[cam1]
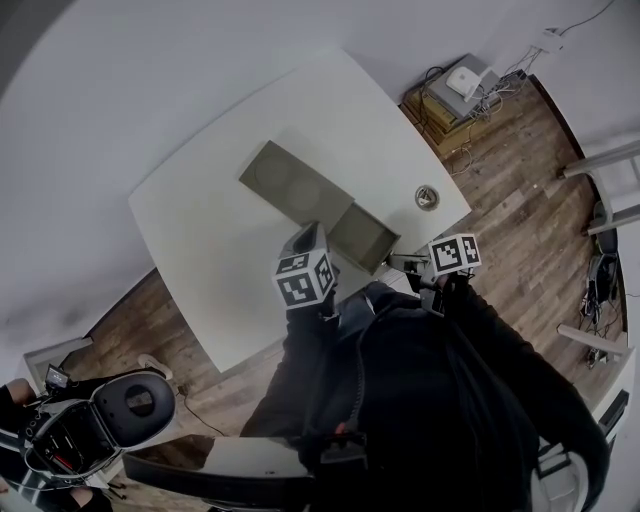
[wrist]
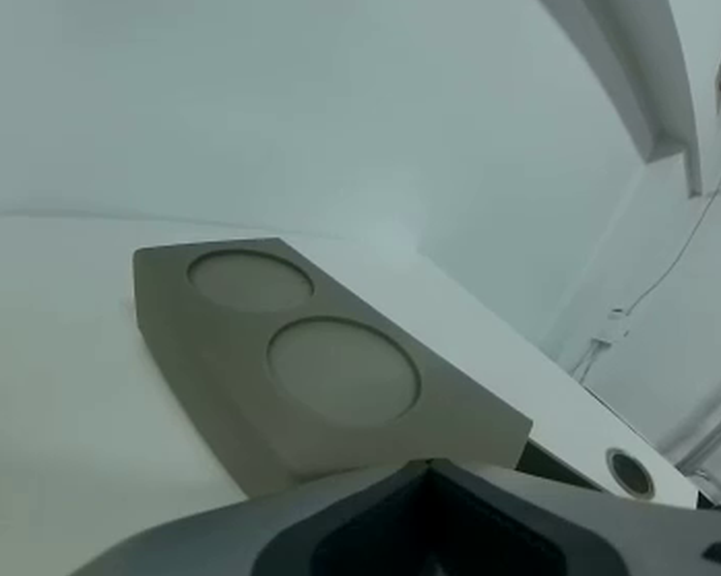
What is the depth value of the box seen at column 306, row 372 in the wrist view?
The box seen at column 306, row 372 in the wrist view sits about 152 mm away.
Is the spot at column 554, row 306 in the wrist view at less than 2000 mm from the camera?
yes
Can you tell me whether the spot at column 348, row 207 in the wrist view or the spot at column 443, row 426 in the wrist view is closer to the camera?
It looks like the spot at column 443, row 426 in the wrist view is nearer.
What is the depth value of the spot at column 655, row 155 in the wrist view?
I'd estimate 887 mm.
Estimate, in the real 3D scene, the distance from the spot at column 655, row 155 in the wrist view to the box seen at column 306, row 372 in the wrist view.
Just about 1545 mm.
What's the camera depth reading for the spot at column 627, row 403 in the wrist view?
Around 1454 mm.
